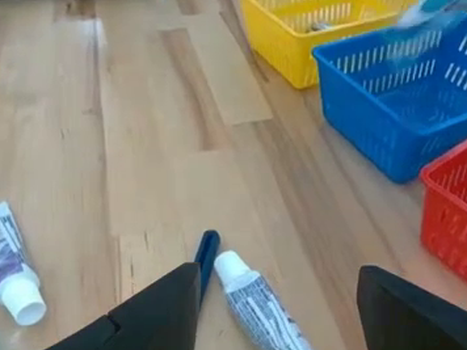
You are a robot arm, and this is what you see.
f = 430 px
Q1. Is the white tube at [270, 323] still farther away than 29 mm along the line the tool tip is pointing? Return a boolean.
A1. True

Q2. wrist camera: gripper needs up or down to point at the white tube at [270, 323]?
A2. down

